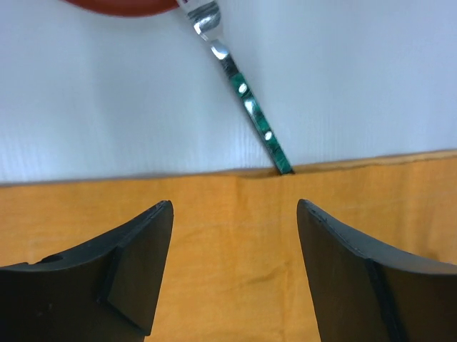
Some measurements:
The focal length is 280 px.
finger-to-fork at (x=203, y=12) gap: 6.0 in
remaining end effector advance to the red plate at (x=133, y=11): 5.2 in
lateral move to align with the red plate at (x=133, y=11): Left by 2.8 in
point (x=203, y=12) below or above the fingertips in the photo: Above
